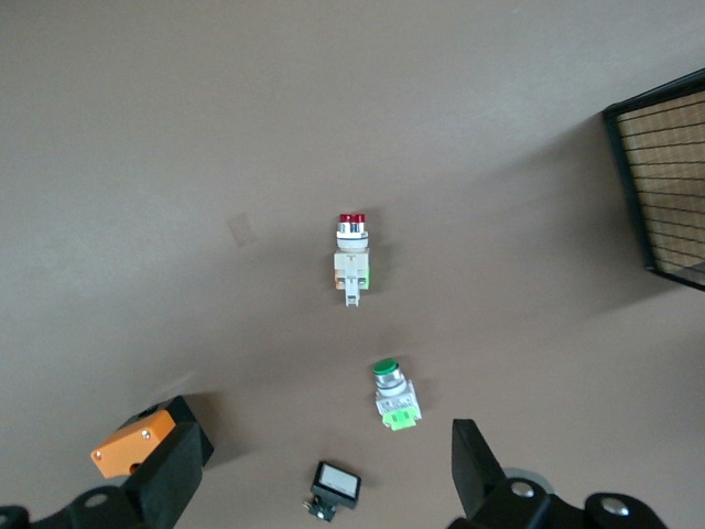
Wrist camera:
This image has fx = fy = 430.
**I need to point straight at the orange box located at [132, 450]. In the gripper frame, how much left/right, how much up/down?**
left by 20.2 cm, then down by 13.0 cm

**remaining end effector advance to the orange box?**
around 22.7 cm

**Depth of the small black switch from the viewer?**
around 43.8 cm

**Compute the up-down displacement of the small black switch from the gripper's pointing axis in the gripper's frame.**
down by 18.6 cm

